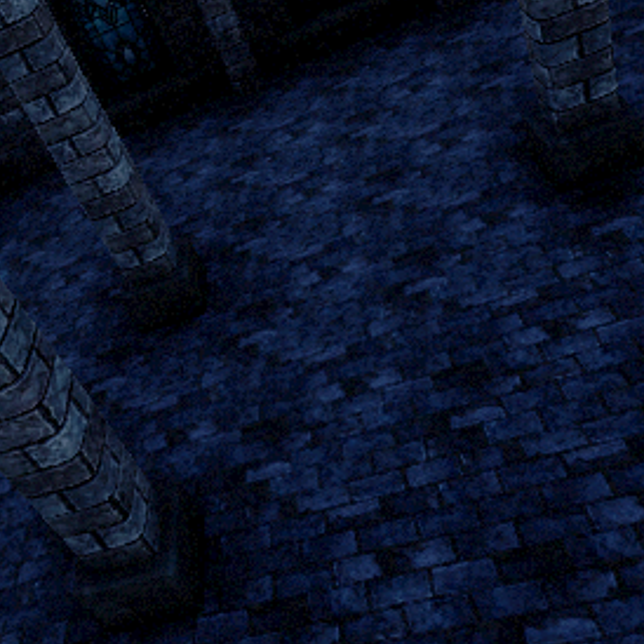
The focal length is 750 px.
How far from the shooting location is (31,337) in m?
3.85

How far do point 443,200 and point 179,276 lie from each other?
259 centimetres

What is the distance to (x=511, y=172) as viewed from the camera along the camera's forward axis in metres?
7.39

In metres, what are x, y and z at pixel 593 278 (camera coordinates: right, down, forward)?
(1.94, -0.35, 6.09)

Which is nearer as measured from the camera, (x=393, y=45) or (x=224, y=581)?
(x=224, y=581)

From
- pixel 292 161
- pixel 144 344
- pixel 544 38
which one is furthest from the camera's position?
pixel 292 161

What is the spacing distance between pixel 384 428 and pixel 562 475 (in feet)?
3.90

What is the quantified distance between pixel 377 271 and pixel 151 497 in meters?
3.07

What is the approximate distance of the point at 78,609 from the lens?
5184 millimetres

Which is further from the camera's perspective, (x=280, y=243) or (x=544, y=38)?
(x=280, y=243)

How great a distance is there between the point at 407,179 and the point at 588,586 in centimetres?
447

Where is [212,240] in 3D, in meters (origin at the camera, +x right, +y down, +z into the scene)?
(-1.24, -0.91, 8.19)

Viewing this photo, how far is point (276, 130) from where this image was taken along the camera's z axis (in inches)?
381

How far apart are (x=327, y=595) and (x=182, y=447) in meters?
1.81

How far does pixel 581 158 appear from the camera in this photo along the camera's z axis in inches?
264

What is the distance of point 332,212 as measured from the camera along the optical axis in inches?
309

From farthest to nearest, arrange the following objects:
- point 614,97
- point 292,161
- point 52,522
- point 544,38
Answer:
point 292,161 > point 614,97 > point 544,38 > point 52,522

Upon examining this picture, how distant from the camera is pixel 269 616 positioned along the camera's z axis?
4783 mm

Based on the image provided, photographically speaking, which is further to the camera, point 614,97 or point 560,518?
point 614,97

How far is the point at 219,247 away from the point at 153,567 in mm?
4126

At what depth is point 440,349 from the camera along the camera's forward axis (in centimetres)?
601

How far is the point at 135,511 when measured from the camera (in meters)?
4.51

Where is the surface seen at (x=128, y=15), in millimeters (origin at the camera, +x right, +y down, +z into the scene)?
(-2838, -4489, 10360)
